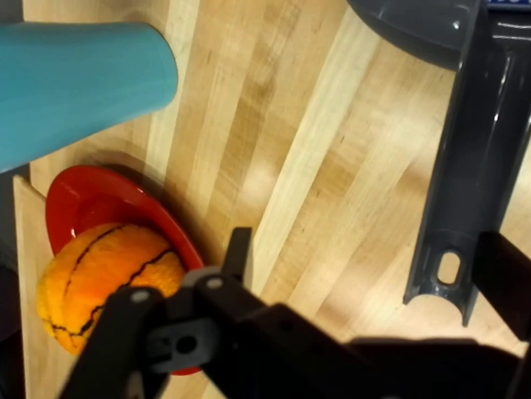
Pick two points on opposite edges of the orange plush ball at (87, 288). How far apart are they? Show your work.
Actual span ≈ 12.6 cm
Edges: (41, 318), (165, 239)
Span in pixels = √((165 - 41)² + (318 - 239)²) = 147 px
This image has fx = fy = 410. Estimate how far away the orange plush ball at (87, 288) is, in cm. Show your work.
Distance from the camera = focal length · actual span / span in pixels = 410 · 12.6 / 147 = 35.1 cm
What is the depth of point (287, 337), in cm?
8.6
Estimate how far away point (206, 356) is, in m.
0.113
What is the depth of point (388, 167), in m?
0.267
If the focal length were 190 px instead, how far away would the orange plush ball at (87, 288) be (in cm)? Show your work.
Distance from the camera = focal length · actual span / span in pixels = 190 · 12.6 / 147 = 16.3 cm
